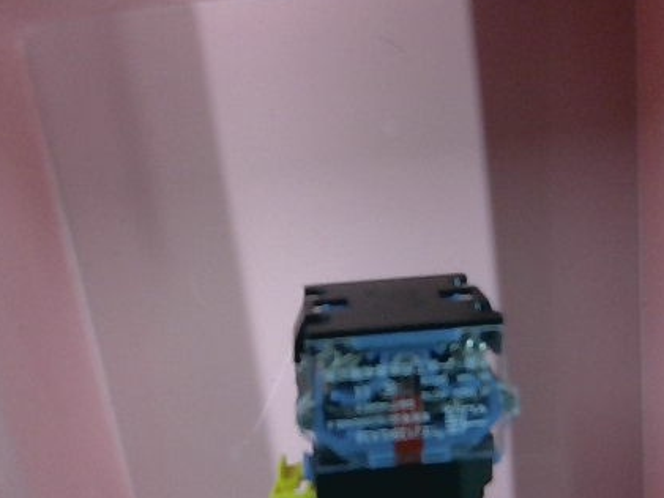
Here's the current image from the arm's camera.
**Question:** Estimate how far from the lens the point at (395, 317) is.
**Answer:** ~127 millimetres

**Question:** Say the depth of the point at (309, 360).
**Answer:** ~125 millimetres

**Question:** Is the point at (194, 453) out past 200 millimetres from the camera? True or false?
**Answer:** true

**Question:** Check whether the distance from the camera to the point at (169, 478) is below 500 millimetres. True or false?
**Answer:** true

**Question:** the point at (55, 89) vs the point at (305, 339), which is further away
**Answer:** the point at (55, 89)

**Question:** Please tell me the depth of the point at (126, 298) as seen from the camera.
**Answer:** ~280 millimetres

